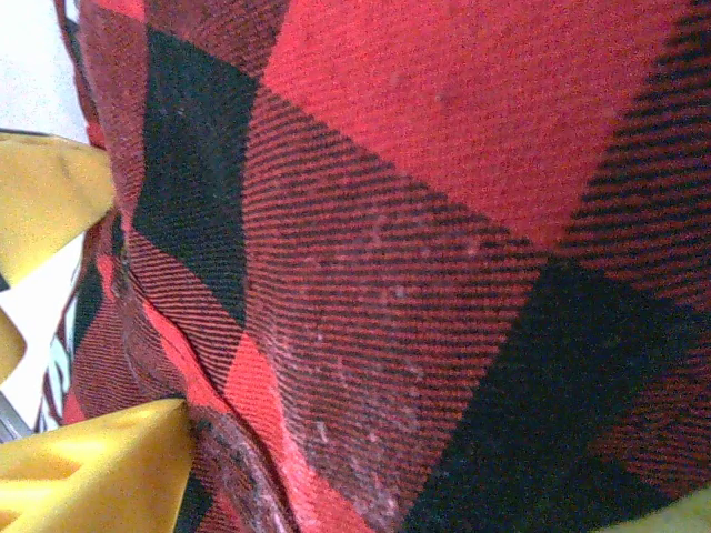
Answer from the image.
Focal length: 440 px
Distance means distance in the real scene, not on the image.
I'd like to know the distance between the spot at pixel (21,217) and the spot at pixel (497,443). around 171 millimeters
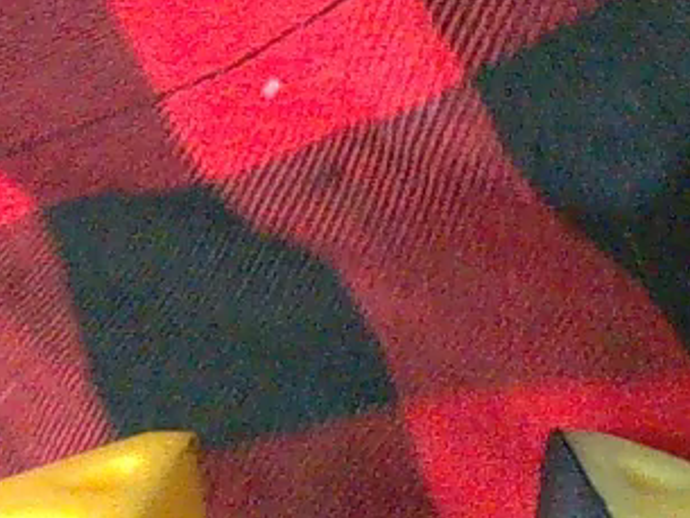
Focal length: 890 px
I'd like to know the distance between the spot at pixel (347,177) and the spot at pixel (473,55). around 22 millimeters
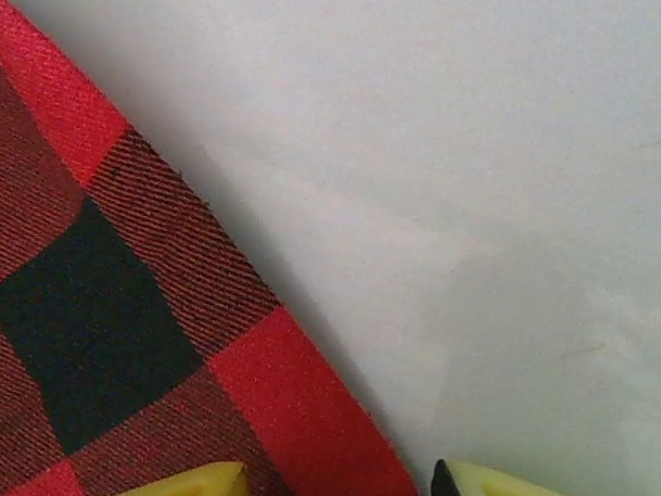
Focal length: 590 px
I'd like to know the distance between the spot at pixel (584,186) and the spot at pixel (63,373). around 102 millimeters
